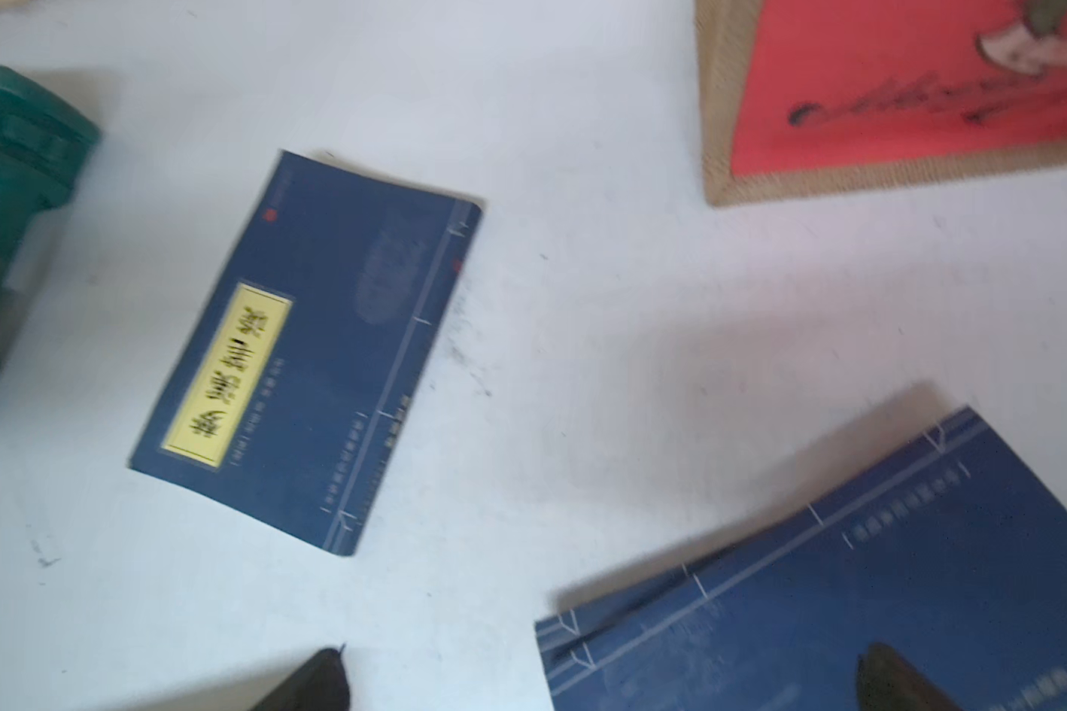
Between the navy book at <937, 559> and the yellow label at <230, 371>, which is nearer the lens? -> navy book
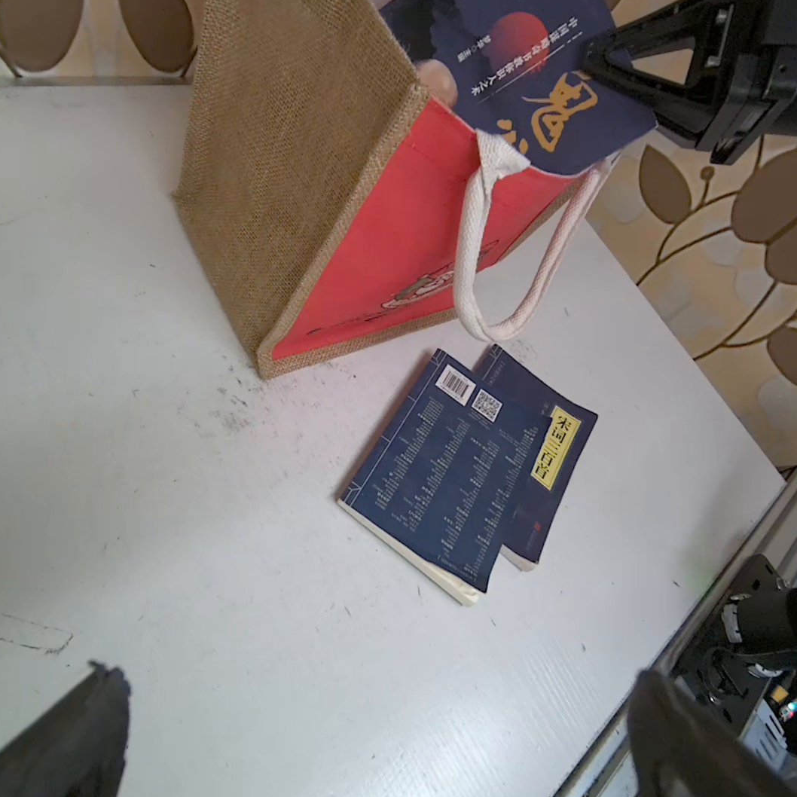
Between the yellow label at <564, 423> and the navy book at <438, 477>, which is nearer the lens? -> navy book
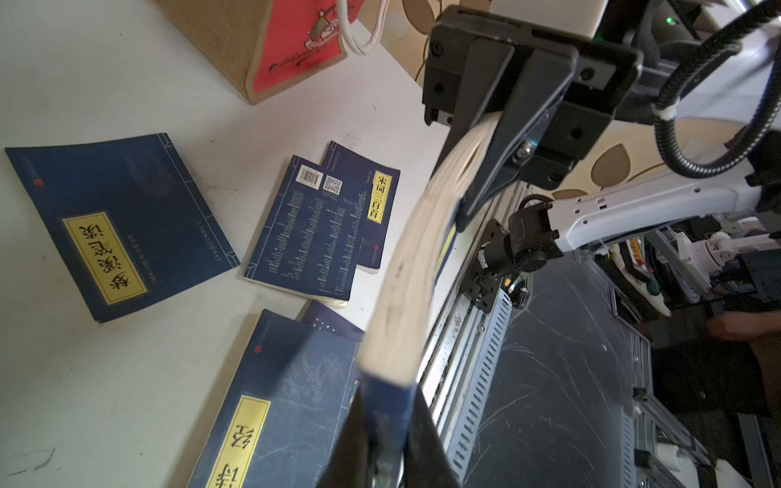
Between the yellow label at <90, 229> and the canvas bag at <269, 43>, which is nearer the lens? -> yellow label
